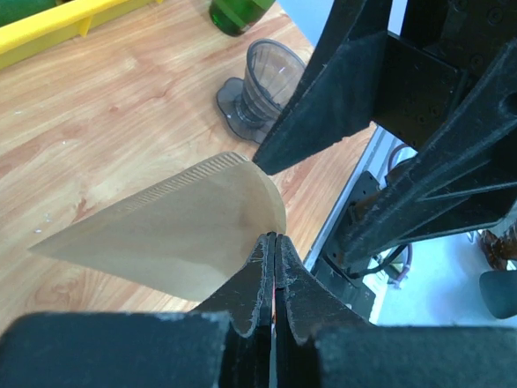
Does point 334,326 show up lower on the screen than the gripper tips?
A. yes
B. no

A

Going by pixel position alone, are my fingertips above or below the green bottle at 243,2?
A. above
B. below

B

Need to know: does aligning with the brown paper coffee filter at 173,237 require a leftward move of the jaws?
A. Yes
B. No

A

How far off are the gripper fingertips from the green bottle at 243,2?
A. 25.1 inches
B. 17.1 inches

B

